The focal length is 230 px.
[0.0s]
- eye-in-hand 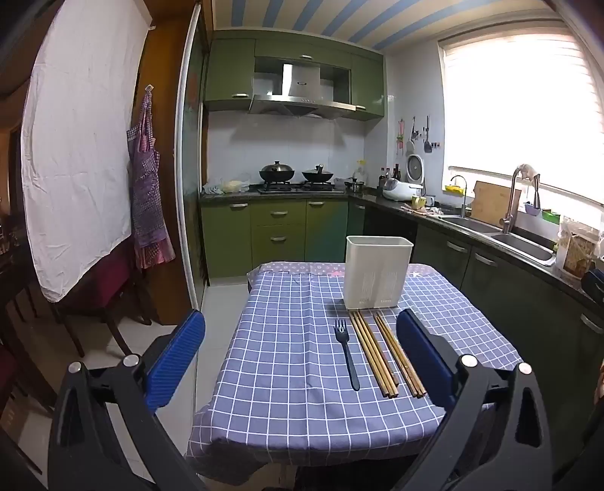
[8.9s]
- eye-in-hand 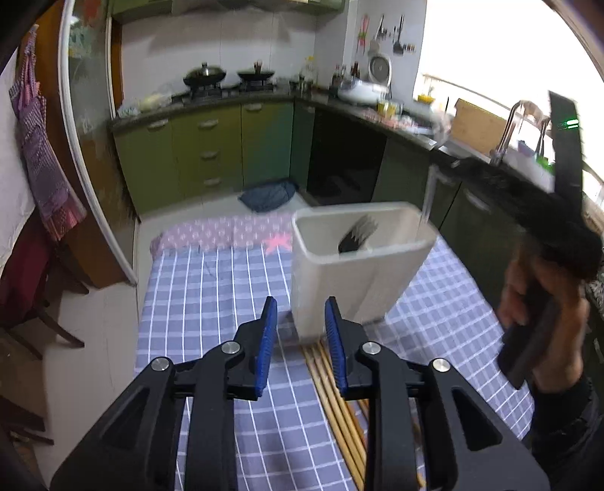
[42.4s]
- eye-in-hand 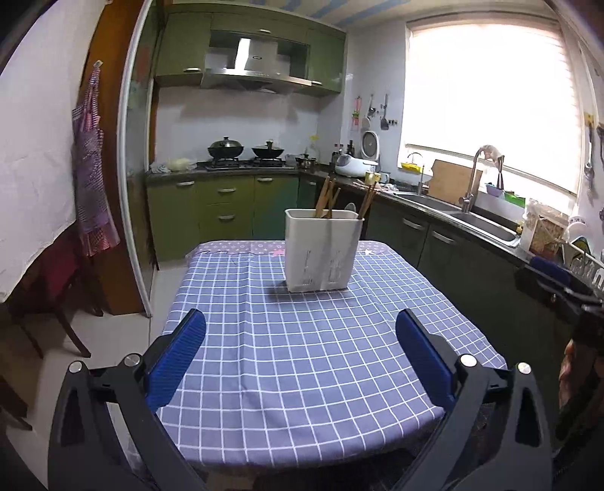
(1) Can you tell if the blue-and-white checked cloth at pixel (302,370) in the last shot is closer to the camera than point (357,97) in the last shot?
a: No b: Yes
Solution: b
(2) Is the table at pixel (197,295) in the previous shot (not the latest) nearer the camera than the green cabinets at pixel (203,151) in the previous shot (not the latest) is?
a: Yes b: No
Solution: a
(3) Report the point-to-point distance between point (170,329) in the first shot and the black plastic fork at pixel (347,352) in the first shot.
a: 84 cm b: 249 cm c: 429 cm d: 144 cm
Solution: d
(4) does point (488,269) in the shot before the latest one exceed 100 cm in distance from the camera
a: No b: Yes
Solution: a
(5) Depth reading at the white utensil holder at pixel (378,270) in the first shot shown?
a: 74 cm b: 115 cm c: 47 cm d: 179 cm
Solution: c
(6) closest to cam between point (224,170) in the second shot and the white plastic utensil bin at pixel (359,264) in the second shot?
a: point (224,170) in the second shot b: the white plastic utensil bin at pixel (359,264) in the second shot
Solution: b
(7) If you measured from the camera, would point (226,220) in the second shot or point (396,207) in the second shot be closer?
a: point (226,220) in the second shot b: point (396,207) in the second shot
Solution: b
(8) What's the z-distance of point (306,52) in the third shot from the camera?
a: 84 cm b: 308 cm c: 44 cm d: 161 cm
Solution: d
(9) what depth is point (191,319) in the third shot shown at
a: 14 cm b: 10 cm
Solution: b
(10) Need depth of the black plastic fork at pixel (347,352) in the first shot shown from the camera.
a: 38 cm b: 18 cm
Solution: a
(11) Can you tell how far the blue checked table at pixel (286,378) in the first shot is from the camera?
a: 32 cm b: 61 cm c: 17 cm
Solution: a
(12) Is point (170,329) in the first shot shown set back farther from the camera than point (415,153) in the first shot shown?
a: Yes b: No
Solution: b
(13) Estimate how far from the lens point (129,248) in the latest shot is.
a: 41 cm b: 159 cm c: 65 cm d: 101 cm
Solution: d
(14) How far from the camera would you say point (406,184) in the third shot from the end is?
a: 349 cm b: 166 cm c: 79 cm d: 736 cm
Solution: b
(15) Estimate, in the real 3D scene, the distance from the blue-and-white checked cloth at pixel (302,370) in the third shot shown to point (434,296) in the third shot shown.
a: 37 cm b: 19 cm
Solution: a
